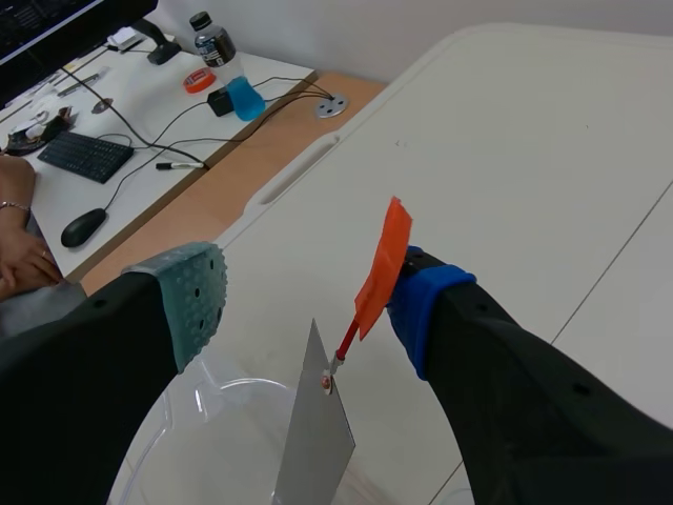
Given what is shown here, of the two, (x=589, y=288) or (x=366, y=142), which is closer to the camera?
(x=589, y=288)

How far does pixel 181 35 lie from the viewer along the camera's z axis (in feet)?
4.463

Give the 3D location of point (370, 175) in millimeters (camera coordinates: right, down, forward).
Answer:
(24, -66, 363)

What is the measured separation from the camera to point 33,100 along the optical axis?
1472 millimetres

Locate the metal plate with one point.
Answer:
[315, 447]

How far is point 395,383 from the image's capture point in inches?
9.81

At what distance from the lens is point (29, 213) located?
0.982m

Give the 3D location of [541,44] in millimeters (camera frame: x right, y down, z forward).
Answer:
(194, -201, 399)

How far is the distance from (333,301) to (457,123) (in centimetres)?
20.0

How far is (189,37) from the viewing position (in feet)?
4.327

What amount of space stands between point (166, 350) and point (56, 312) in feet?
3.264

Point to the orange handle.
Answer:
(384, 267)

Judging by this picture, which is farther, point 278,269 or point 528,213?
point 278,269

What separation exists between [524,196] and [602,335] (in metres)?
0.114

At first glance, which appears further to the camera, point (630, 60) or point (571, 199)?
point (630, 60)

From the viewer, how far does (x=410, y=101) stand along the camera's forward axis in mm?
405

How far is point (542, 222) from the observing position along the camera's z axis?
28.5 centimetres

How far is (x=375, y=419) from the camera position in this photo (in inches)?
9.44
